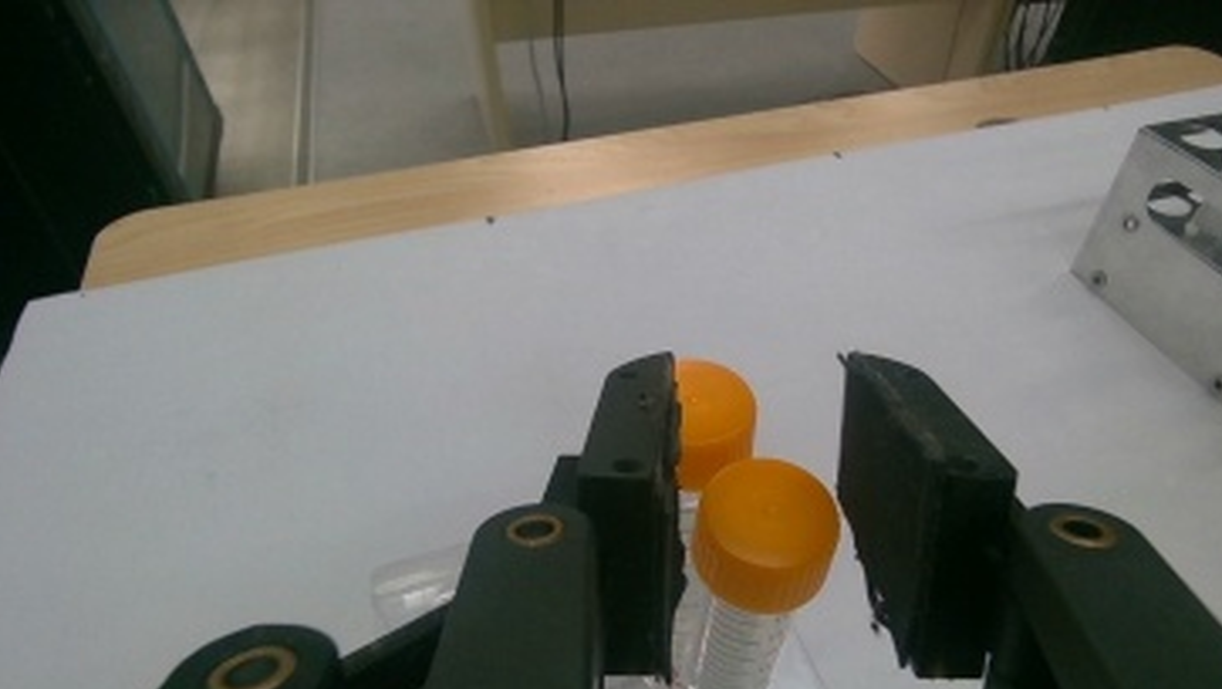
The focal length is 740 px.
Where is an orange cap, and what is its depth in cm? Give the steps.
Position in the image: (767, 528)
Edges: (741, 605), (788, 464)
Span in pixels = sqrt((788 - 741)^2 + (605 - 464)^2) = 149 px
True span: about 1.9 cm
Distance from the camera = focal length * true span / span in pixels = 740 * 1.9 / 149 = 9.4 cm
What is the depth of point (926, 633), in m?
0.08
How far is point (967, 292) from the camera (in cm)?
33.9
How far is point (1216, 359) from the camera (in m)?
0.29
